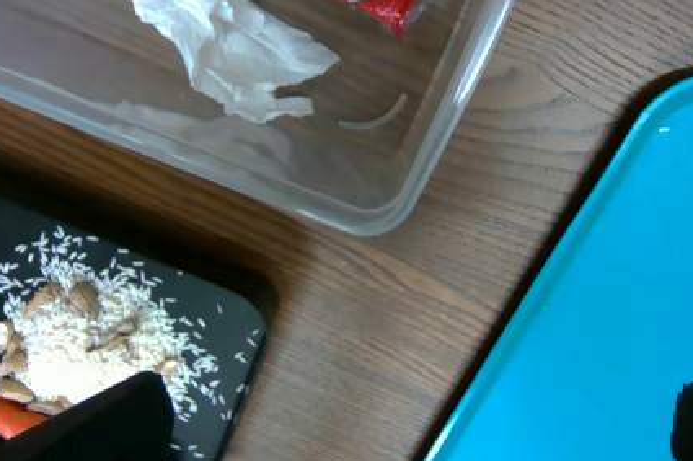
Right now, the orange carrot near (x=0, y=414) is thirty-five centimetres from the gripper tips.
